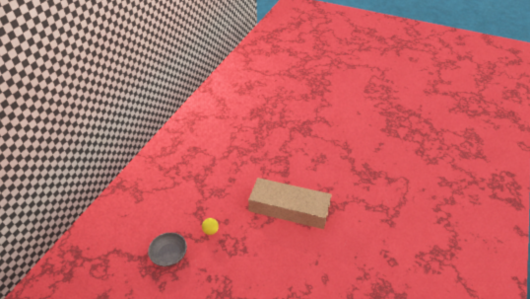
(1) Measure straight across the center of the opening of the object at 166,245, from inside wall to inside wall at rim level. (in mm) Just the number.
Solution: 90
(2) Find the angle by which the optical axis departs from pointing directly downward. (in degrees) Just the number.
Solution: 45
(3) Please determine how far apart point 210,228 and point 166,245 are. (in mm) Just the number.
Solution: 120
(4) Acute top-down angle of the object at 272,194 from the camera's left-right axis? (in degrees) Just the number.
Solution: 16
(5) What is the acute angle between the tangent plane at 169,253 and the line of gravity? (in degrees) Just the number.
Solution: 90
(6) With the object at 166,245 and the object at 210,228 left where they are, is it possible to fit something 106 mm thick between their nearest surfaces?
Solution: No
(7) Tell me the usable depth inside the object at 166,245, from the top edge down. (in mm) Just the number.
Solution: 21
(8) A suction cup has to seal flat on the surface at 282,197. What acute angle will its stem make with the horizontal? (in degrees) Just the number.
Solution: 90
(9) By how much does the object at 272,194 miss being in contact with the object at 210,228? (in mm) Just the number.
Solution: 96
